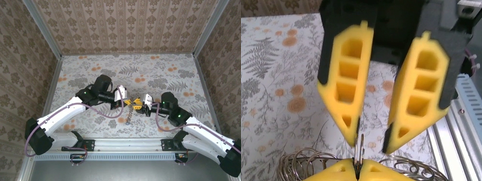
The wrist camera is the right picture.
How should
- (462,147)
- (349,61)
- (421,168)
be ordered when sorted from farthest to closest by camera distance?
1. (462,147)
2. (421,168)
3. (349,61)

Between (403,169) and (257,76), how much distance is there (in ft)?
1.26

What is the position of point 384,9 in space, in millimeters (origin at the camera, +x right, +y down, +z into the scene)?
(13, -48, 114)

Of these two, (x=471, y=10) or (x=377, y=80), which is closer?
(x=471, y=10)

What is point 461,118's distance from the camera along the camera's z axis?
369 mm

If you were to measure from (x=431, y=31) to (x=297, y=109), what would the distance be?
1.106ft

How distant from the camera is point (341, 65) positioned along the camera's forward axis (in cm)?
10.3

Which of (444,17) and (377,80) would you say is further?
(377,80)

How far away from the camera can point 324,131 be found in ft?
1.16

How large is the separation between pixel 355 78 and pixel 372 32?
2.6 cm

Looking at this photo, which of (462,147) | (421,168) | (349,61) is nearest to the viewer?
(349,61)

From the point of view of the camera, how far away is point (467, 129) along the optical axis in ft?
1.16

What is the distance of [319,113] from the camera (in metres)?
0.38

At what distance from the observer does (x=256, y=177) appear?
0.30 metres

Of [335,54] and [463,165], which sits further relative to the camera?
[463,165]

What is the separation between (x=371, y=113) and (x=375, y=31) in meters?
0.26

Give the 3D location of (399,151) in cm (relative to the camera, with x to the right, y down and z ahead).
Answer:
(6.7, 10.8, 32.9)

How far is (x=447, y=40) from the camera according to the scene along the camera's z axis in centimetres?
10.0

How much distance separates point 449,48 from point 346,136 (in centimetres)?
7.0

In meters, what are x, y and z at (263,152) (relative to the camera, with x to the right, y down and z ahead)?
(-0.179, 0.112, 0.328)

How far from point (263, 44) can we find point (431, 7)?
52.2 centimetres

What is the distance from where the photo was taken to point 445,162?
319 mm

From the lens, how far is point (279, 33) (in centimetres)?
54.3
